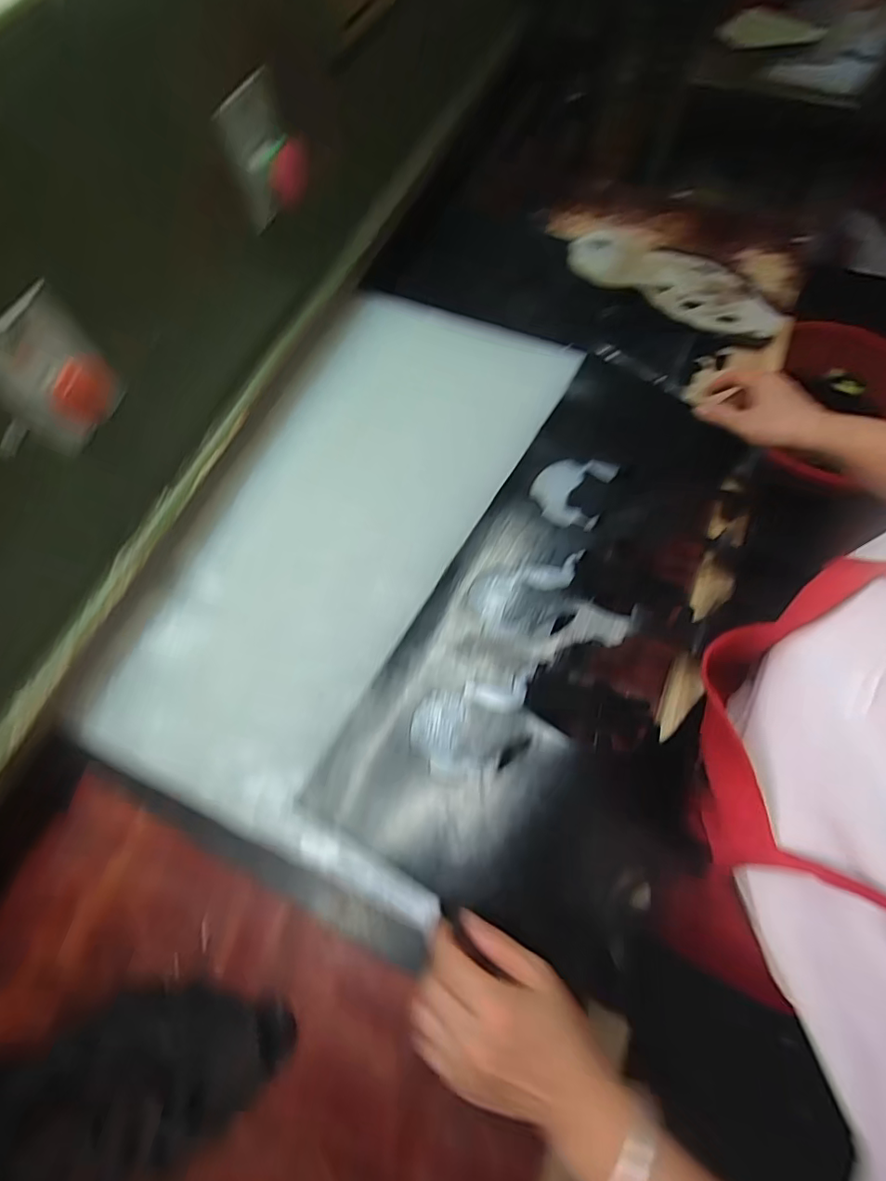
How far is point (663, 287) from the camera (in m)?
0.682
